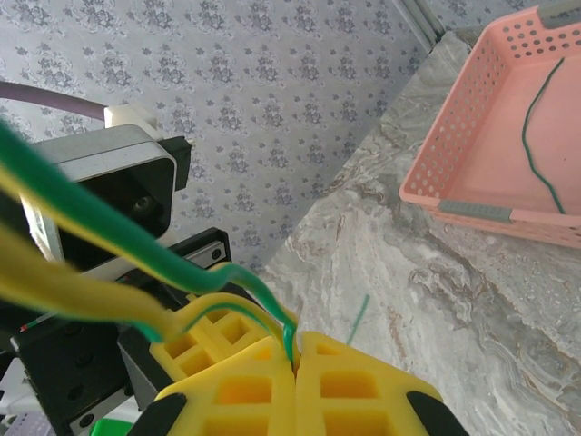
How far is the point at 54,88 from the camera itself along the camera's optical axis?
55.1cm

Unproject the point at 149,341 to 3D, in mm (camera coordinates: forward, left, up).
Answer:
(126, 51, -44)

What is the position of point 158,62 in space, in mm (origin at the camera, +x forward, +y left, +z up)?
(592, 224, 263)

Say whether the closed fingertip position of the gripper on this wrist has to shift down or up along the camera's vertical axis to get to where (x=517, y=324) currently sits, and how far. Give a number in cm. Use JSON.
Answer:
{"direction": "down", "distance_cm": 7.3}

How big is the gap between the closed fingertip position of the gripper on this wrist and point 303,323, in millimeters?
505

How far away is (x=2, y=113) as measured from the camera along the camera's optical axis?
535 millimetres

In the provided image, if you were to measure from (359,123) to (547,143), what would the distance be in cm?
40.9

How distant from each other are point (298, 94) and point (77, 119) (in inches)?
15.57

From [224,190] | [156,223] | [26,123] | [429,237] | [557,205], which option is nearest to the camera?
[156,223]

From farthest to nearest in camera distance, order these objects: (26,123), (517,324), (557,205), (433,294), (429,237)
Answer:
1. (26,123)
2. (429,237)
3. (433,294)
4. (557,205)
5. (517,324)

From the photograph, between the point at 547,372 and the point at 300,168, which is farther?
the point at 300,168

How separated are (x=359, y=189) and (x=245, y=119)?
257 millimetres

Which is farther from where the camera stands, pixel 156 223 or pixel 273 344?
pixel 156 223

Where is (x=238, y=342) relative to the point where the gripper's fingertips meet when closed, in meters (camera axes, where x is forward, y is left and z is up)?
(0.040, 0.021, -0.012)

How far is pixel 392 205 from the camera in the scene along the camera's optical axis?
0.571 m

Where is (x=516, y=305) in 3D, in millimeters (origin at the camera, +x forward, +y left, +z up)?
(368, -235, -91)

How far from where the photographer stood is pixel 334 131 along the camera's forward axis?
0.768 meters

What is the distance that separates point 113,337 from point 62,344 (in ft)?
0.060

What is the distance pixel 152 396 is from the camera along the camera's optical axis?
120 mm

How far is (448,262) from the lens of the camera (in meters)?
0.448

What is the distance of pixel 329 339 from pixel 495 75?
0.562 metres

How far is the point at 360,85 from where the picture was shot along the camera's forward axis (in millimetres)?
752

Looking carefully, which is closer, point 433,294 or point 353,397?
point 353,397

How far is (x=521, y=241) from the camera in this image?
0.395 metres

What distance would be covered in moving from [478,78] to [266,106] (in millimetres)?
369

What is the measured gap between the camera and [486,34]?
0.488 metres

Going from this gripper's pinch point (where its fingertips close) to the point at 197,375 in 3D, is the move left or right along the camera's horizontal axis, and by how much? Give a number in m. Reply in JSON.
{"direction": "left", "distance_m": 0.020}
